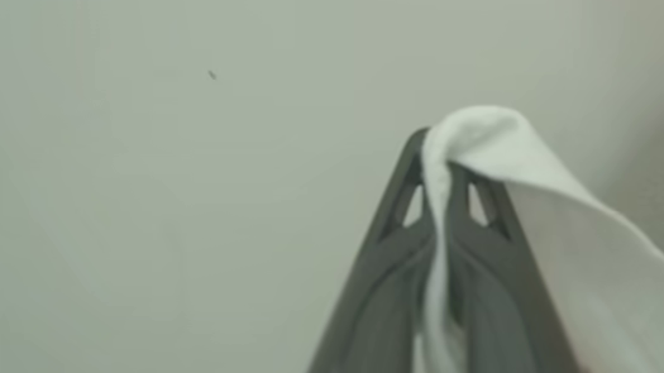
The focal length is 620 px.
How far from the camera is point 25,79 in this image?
0.466 meters

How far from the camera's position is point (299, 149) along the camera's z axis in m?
0.578

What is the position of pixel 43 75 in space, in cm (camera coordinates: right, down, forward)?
(-20.4, -8.1, 47.0)

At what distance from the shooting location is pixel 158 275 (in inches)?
21.29

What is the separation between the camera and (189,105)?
523 millimetres

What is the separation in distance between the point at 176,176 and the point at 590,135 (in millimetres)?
528

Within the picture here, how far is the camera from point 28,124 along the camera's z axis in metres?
0.473

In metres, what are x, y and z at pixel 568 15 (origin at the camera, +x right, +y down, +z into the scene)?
(0.292, -0.210, 0.707)

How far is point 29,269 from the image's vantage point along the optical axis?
49.5cm

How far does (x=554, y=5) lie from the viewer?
69.4cm

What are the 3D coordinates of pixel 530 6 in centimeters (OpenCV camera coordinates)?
(23.2, -21.0, 67.7)

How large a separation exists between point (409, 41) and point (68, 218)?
0.340 meters

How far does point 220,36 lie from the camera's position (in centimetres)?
52.3

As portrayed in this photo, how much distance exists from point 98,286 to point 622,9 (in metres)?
0.687

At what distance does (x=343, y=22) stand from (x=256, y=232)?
0.686ft

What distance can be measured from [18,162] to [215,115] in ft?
0.478

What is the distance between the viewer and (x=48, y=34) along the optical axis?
465mm
